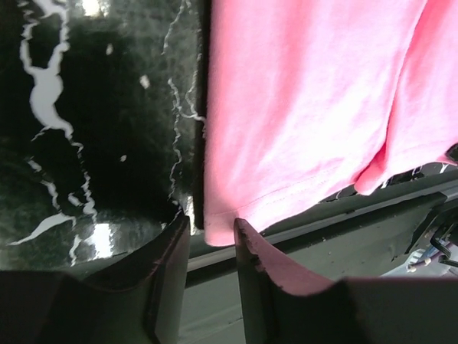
the pink cloth seen at (332, 92) forward separation from the jaw tips along the approach axis (cm) = 4
the pink cloth seen at (332, 92) lateral offset relative to the gripper (cm) = 6 right
